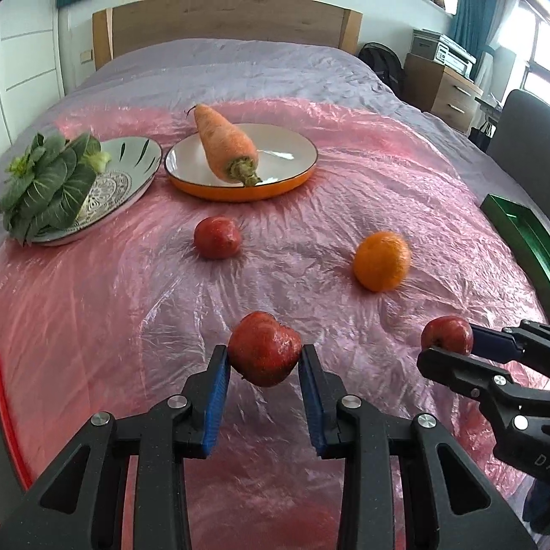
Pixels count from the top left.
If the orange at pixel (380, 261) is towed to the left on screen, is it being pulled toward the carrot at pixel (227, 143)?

yes

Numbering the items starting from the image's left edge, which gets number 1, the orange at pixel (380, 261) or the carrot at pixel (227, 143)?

the carrot

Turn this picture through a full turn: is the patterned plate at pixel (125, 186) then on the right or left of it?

left

